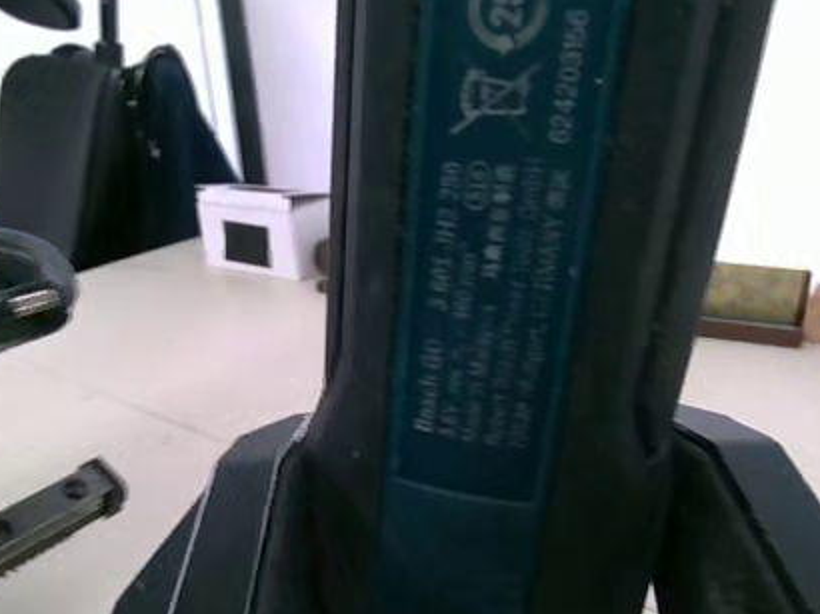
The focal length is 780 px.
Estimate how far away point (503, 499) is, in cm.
6.9
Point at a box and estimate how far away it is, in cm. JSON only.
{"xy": [259, 229], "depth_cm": 73.2}
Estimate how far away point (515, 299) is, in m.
0.062
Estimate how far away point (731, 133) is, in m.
0.061
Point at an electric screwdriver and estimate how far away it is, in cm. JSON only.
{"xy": [549, 85], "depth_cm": 5.8}
